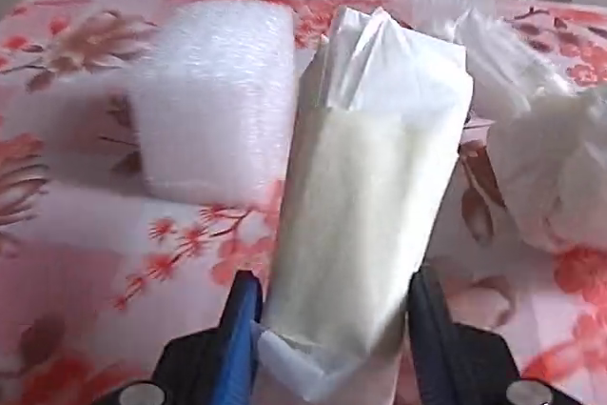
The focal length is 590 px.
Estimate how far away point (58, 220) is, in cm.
23.1
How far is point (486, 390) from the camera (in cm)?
8.0
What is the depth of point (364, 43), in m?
0.13
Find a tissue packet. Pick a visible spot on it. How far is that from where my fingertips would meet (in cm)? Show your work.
Where the fingertips would meet: pixel (336, 297), depth ≈ 13.1 cm
Tissue packet: pixel (383, 104), depth ≈ 12.8 cm
Ahead = object depth − fingertip depth = 12.8 − 13.1 = -0.3 cm
Right of the fingertips ≈ 1.0 cm
Down from the fingertips ≈ -4.3 cm
Distance = √(ahead² + right² + down²) = √((-0.3)² + 1.0² + (-4.3)²) = 4.4 cm
